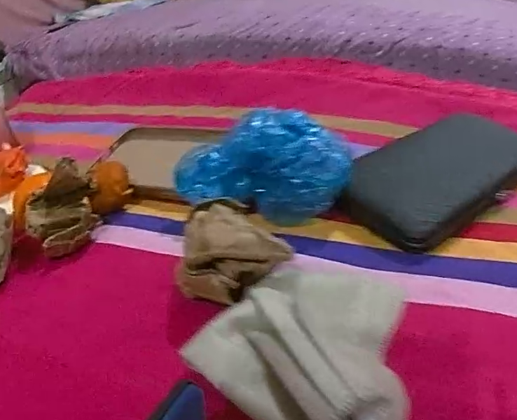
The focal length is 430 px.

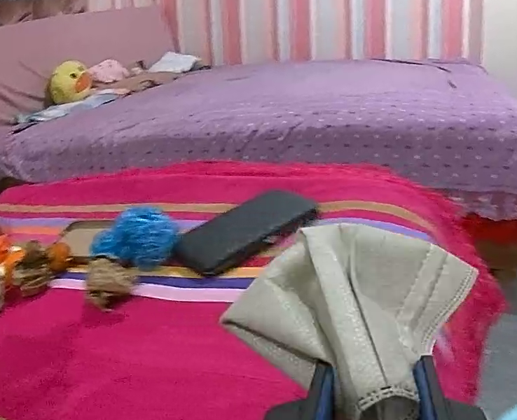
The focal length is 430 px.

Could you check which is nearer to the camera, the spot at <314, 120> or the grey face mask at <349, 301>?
grey face mask at <349, 301>

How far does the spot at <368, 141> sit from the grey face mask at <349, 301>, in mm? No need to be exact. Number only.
975

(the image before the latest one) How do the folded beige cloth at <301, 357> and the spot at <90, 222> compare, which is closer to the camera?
folded beige cloth at <301, 357>

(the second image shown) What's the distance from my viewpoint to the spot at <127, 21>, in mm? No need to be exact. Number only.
2711

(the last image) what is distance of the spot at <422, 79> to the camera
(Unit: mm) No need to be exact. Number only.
1565

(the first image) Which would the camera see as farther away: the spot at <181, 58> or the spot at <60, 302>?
spot at <181, 58>

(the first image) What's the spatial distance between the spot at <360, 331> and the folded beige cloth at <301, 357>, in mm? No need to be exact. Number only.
34

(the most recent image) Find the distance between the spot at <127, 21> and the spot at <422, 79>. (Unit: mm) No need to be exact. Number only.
2103

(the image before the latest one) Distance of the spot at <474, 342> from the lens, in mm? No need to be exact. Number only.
155

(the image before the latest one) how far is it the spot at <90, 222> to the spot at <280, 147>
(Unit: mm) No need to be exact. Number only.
123

